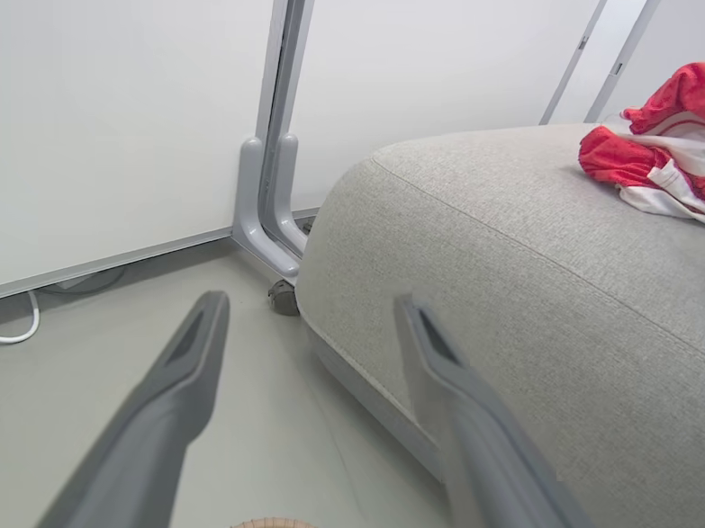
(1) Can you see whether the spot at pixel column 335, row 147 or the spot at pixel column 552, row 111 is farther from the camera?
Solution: The spot at pixel column 552, row 111
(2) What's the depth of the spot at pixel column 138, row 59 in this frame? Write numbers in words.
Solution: Twenty inches
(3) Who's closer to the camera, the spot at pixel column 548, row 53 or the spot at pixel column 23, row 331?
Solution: The spot at pixel column 23, row 331
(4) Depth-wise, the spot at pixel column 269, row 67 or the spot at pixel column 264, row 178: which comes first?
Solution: The spot at pixel column 269, row 67
